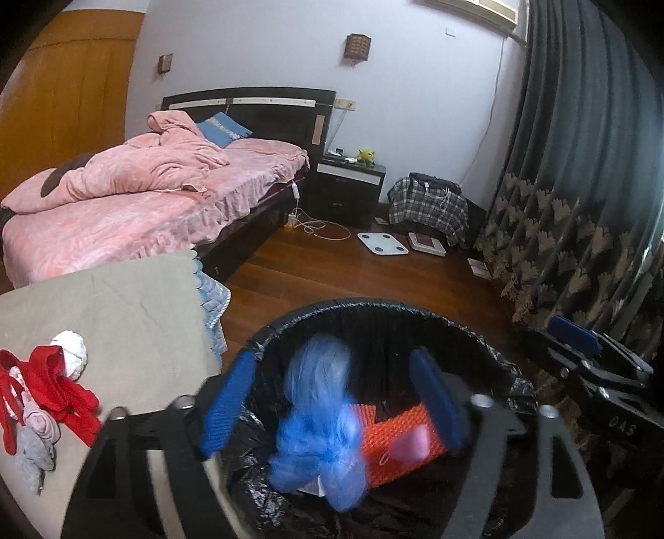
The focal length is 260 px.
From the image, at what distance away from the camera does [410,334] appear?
0.345 m

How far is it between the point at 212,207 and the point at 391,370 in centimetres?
87.2

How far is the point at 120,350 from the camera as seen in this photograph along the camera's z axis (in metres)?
0.212

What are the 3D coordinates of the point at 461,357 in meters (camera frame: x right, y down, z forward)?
(0.181, 0.105, 0.313)

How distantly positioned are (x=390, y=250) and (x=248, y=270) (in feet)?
3.019

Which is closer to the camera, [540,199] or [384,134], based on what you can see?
[540,199]

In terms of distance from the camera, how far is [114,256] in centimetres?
47.2

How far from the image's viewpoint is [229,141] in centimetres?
168.1

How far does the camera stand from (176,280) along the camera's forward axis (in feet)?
1.092

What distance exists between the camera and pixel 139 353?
0.218 meters

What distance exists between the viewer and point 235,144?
1672 mm

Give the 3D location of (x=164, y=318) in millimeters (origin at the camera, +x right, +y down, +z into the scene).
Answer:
(-212, 45, 269)

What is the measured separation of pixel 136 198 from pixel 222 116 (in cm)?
158.8

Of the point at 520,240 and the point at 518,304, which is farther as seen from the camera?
the point at 520,240

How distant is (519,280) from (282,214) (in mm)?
1525

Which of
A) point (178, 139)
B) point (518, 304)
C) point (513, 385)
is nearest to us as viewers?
point (513, 385)

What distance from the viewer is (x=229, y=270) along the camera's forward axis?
3.652 ft

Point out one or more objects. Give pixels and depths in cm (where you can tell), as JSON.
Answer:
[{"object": "black-lined trash bin", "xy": [374, 305], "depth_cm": 33.8}, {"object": "nightstand", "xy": [349, 187], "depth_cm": 169.9}, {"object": "pink bed", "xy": [125, 207], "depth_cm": 62.1}, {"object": "floor scale", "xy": [382, 244], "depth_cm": 170.1}, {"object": "beige cloth", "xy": [125, 315], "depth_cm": 25.2}, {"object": "white ball", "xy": [71, 359]}]
